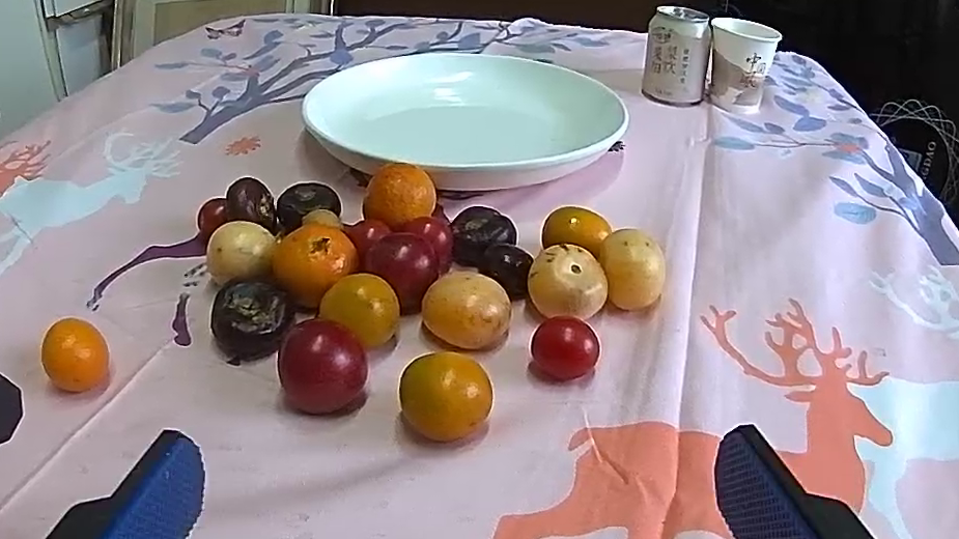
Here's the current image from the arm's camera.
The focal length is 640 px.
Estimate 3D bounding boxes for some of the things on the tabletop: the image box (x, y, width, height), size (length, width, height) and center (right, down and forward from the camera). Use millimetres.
1. orange citrus fruit: [399, 351, 94, 92], [34, 26, 27], [-14, 55, 259] mm
2. red tomato: [277, 319, 90, 95], [37, 26, 32], [-67, 45, 268] mm
3. red tomato: [530, 317, 70, 64], [30, 19, 20], [39, 39, 291] mm

